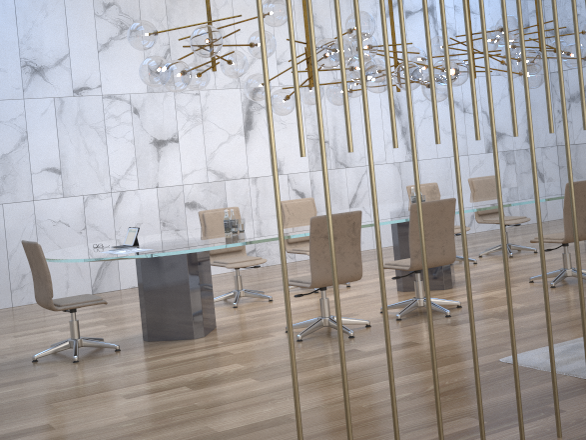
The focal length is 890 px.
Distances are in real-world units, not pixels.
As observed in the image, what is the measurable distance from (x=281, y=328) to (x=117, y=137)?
4.54 m

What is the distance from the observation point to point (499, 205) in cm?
421

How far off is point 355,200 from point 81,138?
4.25 m

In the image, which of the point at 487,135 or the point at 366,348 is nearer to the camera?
the point at 366,348

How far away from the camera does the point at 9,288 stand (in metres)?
10.6

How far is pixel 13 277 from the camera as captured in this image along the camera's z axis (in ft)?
34.9

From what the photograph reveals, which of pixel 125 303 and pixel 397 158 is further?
pixel 397 158

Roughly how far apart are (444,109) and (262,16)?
35.5 ft

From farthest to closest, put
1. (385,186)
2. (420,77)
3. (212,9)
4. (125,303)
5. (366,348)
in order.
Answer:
(385,186) > (212,9) > (125,303) > (420,77) > (366,348)

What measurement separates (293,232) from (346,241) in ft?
1.92

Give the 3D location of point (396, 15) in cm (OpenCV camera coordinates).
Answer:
(160, -314, 1353)

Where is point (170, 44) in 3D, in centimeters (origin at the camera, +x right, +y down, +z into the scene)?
(-164, -233, 1162)

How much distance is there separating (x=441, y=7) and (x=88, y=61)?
7826mm

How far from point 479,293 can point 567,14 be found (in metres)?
7.82

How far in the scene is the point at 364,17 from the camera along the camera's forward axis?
8.09 meters

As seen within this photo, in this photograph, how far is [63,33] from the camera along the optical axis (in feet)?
35.7

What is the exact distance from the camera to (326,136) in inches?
508

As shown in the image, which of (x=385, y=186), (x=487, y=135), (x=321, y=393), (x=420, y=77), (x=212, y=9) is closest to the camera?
(x=321, y=393)

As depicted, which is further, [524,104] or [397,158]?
[524,104]

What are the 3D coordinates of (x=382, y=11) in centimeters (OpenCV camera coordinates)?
(39, -91, 385)

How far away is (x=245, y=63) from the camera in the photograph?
8.63 meters

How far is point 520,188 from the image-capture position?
11.0 m

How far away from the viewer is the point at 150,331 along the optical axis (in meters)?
7.72
